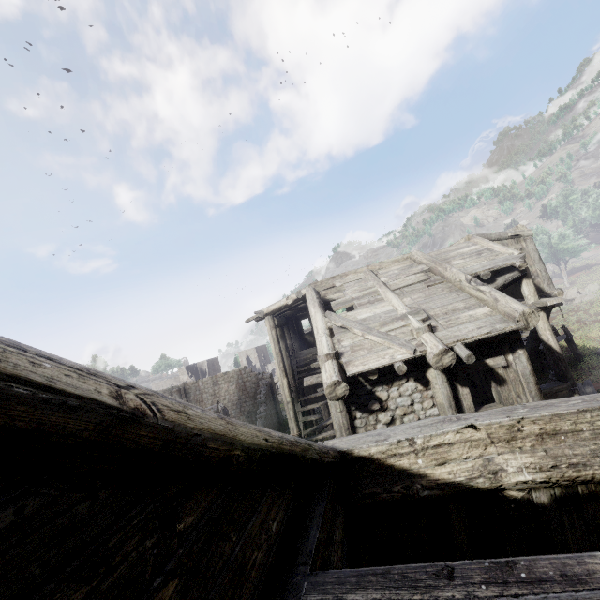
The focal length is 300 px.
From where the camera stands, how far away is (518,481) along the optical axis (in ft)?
11.0

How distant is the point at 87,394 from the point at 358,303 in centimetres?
978

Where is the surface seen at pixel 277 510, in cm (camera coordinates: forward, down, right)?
(231, 162, -17)

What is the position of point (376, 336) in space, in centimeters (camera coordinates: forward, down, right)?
(805, 97, 205)

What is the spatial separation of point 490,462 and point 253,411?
103 ft

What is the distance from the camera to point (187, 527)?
4.78 ft

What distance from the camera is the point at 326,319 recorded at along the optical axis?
32.7ft

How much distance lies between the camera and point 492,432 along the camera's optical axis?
3.44m

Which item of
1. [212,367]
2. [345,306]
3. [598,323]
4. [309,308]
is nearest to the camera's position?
[345,306]

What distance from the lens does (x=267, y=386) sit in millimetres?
31297

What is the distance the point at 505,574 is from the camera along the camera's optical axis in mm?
1662

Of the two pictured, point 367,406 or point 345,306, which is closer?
point 367,406

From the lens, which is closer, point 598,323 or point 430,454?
point 430,454

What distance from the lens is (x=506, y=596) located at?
1539 millimetres

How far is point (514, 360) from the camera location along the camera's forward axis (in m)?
7.56

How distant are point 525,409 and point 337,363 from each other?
14.5 ft

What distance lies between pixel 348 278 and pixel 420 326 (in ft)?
16.9

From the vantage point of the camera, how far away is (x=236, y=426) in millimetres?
1895

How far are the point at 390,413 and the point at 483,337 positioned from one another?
2.88 m

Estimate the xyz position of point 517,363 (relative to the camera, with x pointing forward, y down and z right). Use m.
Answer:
(7.55, 1.59, 5.46)

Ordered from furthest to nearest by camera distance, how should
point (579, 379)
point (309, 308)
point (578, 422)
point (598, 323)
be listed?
1. point (598, 323)
2. point (579, 379)
3. point (309, 308)
4. point (578, 422)

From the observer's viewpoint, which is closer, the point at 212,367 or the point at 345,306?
the point at 345,306

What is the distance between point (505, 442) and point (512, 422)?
0.79ft
